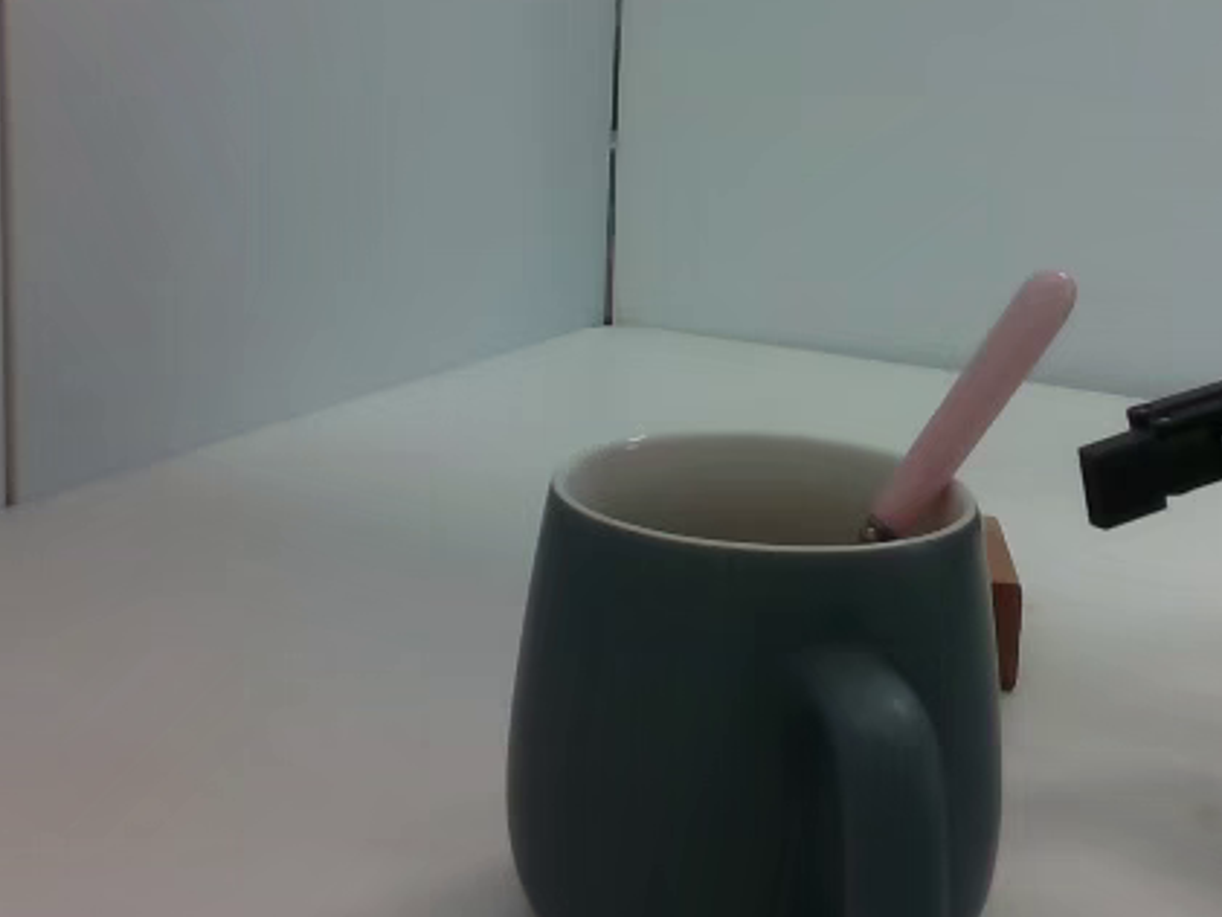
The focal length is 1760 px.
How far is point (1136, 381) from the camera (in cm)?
82.6
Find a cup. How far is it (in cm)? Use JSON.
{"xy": [761, 750], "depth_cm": 28.7}
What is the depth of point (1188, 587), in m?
0.561
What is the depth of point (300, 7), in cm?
70.0
